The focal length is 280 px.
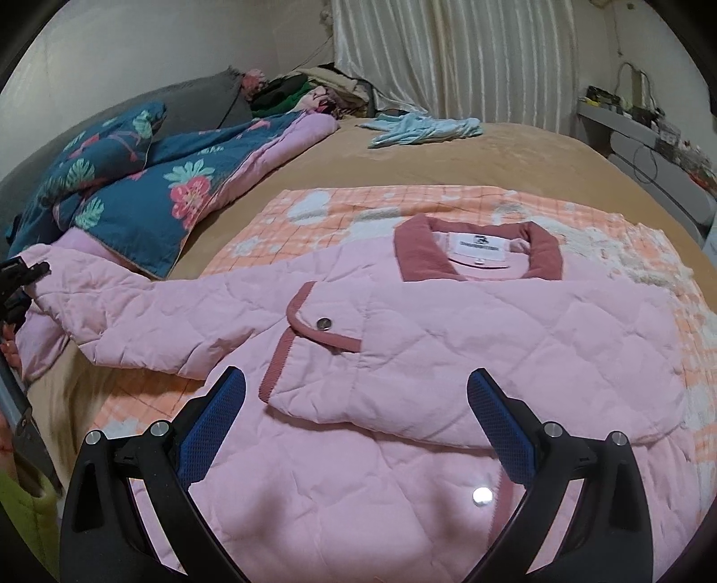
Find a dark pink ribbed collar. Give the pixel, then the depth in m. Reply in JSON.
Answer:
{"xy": [544, 253], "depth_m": 0.295}

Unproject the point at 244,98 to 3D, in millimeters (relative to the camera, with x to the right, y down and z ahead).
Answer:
(-801, -1403, 1480)

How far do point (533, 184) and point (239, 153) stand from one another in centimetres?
79.7

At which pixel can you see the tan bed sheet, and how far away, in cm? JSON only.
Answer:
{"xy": [493, 157], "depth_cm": 68.7}

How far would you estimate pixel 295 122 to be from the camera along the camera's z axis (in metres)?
1.063

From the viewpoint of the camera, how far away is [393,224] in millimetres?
456

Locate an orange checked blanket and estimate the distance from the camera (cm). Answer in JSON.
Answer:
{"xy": [358, 206], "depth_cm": 51.0}

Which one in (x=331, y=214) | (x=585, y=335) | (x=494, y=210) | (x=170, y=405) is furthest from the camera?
(x=331, y=214)

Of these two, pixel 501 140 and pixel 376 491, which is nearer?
pixel 376 491

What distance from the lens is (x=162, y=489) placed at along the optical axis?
0.039m

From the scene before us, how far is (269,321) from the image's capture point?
29.0 cm

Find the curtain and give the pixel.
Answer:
(447, 58)

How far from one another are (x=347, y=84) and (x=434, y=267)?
2081mm

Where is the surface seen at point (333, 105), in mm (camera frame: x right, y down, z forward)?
(-172, -1379, 1659)

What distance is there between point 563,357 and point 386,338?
15.6cm

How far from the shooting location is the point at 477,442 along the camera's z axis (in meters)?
0.157

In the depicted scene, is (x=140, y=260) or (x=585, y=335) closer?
(x=585, y=335)

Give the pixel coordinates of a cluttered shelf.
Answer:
(650, 129)

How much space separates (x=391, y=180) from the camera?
2.017 feet

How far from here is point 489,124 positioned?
1.111 metres

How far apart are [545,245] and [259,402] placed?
38.7 centimetres

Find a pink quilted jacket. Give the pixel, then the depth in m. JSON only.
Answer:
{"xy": [447, 341], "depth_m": 0.213}

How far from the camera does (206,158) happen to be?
59.1cm
